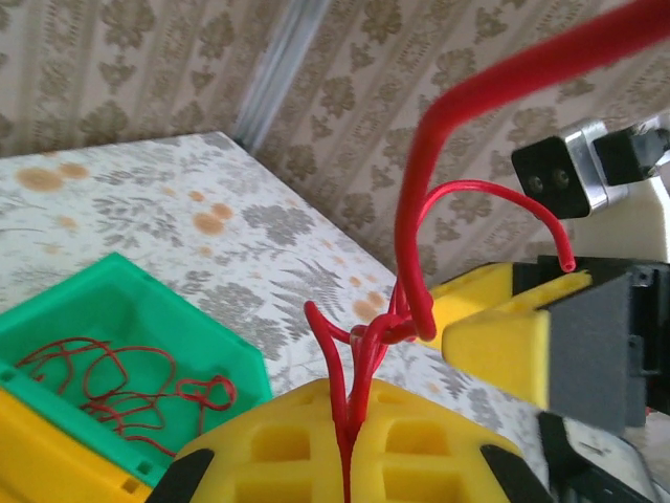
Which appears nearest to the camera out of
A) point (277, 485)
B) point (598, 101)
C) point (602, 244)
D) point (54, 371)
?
point (277, 485)

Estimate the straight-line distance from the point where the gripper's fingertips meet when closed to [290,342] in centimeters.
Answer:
36.5

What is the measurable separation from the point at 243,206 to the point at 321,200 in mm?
203

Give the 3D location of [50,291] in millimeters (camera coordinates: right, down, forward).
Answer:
(-188, 26, 264)

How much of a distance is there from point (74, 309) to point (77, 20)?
31.3 cm

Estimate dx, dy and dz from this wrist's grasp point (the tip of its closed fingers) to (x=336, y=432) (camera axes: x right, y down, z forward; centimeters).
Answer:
(-0.2, -0.4, -2.5)

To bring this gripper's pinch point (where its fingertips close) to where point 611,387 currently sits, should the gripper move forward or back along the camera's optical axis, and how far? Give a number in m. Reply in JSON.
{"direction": "forward", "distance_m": 0.050}

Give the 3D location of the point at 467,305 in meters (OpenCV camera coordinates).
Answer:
(0.064, 0.026, 0.203)

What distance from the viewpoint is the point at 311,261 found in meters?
0.58

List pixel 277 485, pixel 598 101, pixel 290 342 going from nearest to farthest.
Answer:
pixel 277 485 → pixel 290 342 → pixel 598 101

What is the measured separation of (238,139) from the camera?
769 mm

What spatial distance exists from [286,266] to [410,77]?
1.143 ft

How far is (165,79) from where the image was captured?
549 millimetres

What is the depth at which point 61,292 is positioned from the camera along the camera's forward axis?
267 mm

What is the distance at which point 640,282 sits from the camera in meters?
0.15

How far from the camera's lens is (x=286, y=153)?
0.77 m

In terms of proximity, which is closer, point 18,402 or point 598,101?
point 18,402

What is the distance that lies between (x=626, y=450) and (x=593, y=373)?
585 millimetres

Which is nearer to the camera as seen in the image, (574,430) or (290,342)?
(290,342)

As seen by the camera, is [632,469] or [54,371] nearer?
[54,371]

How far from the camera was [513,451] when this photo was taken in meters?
0.06

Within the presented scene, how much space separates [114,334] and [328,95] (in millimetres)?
515

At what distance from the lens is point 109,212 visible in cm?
44.7

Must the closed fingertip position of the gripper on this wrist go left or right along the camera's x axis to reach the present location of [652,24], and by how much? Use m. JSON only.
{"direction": "right", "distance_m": 0.027}

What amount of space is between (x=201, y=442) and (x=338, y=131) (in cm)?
68.1

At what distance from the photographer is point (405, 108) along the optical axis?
640mm

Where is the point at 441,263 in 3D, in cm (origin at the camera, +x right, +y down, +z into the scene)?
(17.4, 1.9, 69.1)
